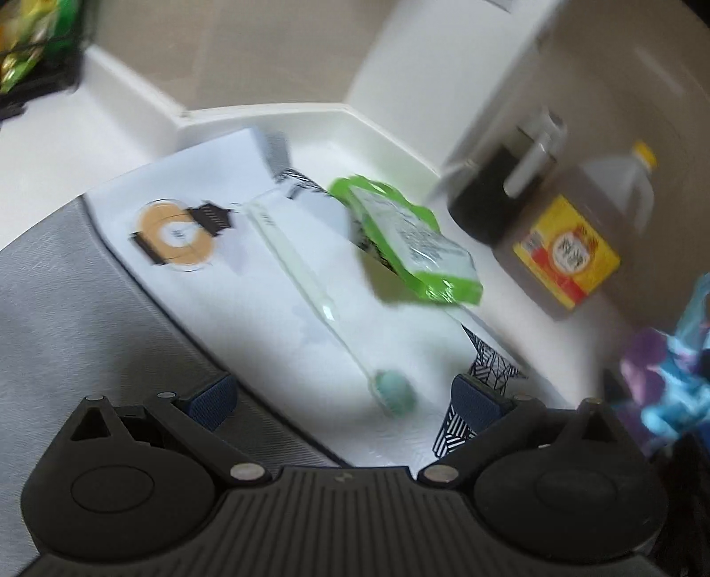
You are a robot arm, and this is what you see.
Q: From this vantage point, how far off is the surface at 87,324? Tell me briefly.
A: Approximately 5.4 inches.
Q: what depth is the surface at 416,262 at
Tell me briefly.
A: Somewhere near 8.1 inches.
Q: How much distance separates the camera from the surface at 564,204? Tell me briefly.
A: I'd estimate 12.4 inches.
